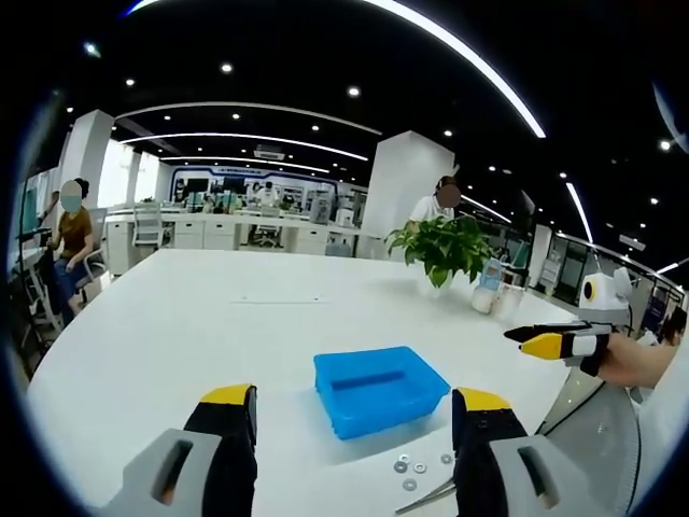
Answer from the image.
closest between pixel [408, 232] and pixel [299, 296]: Pixel [299, 296].
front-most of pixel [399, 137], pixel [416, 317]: Pixel [416, 317].
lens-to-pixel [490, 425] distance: 64 mm.
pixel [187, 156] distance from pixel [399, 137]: 5306 mm.
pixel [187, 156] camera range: 4027 mm.
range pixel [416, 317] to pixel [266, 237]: 4907 mm.
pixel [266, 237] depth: 4856 mm.
